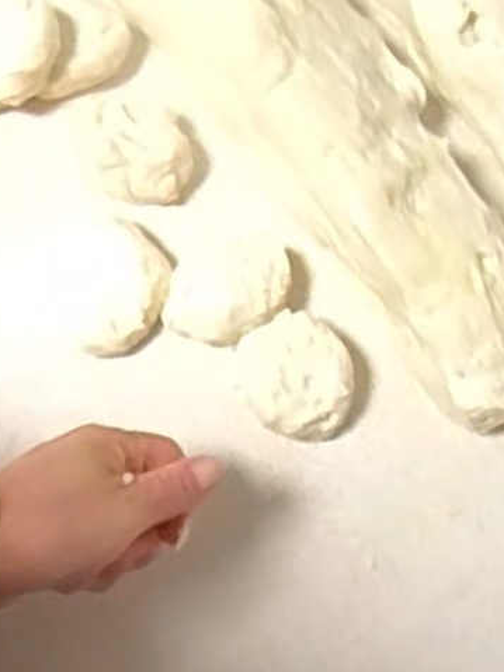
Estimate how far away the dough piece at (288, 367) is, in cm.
55.0
